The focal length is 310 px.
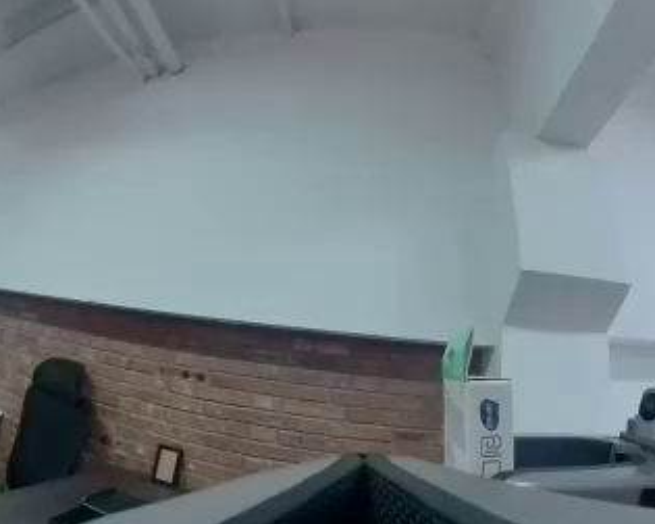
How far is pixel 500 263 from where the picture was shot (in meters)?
0.97

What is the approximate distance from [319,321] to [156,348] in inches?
30.38

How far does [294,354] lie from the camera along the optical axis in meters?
1.18

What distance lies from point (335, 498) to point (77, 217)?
6.251 ft

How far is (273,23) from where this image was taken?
1716 mm

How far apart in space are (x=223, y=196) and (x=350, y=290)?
68.3 centimetres

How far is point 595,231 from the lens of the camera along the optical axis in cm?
82.6

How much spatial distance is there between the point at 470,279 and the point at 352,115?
0.90 meters

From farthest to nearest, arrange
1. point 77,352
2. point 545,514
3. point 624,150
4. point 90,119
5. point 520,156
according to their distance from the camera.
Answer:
point 90,119 > point 77,352 > point 624,150 > point 520,156 > point 545,514

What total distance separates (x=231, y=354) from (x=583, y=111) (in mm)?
1585

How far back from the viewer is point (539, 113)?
947mm

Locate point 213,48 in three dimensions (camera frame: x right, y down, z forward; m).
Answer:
(-0.735, -1.353, 1.767)

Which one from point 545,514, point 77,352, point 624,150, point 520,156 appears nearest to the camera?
point 545,514

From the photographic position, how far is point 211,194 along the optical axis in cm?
132.8

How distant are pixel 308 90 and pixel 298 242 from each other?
32.98 inches

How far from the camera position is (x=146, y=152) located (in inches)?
59.03

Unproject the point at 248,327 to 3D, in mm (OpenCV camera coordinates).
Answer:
(-325, 264, 1247)

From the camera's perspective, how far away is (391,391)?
1.08 metres

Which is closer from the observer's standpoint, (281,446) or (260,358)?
(281,446)

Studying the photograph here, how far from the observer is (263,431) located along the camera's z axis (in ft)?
3.57

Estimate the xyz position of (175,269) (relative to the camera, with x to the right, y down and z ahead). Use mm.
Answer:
(-617, 23, 1223)

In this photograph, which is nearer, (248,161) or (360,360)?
(360,360)

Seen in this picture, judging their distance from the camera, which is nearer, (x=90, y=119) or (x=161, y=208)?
(x=161, y=208)
